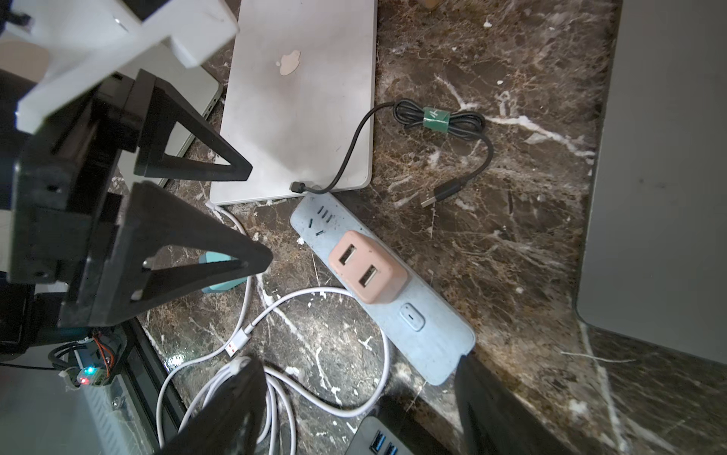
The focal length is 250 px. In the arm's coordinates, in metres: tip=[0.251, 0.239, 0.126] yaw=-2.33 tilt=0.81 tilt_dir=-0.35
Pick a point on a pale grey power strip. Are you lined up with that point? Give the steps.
Pale grey power strip: pixel (432, 335)
Where the gripper would land if lowered straight down: (413, 339)
Offset right in the picture ≈ 0.014 m
Offset up in the picture ≈ 0.003 m
Picture right, in the arm's axes = (cos(yaw), sin(yaw)) = (cos(-2.33), sin(-2.33)) = (-0.688, -0.725)
Picture up, in the arm's axes = (-sin(yaw), cos(yaw)) = (0.725, -0.688)
Move = offset right × picture right + offset up × picture up = 0.014 × (-0.688, -0.725) + 0.003 × (0.725, -0.688) = (-0.007, -0.012) m
New position = tip + move = (0.251, 0.239) + (-0.007, -0.012) = (0.244, 0.227) m
Length of the move = √((-0.007)² + (-0.012)²) = 0.014 m
Lined up (within 0.02 m)? 0.014 < 0.02, so yes
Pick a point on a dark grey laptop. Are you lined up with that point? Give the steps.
Dark grey laptop: pixel (652, 294)
Where the gripper would land if lowered straight down: (413, 339)
Offset right in the picture ≈ 0.132 m
Offset up in the picture ≈ 0.028 m
Picture right, in the arm's axes = (cos(yaw), sin(yaw)) = (cos(-2.33), sin(-2.33)) = (-0.688, -0.725)
Picture up, in the arm's axes = (-sin(yaw), cos(yaw)) = (0.725, -0.688)
Move = offset right × picture right + offset up × picture up = 0.132 × (-0.688, -0.725) + 0.028 × (0.725, -0.688) = (-0.071, -0.115) m
New position = tip + move = (0.251, 0.239) + (-0.071, -0.115) = (0.180, 0.124) m
Length of the move = √((-0.071)² + (-0.115)²) = 0.135 m
Lined up (within 0.02 m)? 0.135 ≥ 0.02, so no
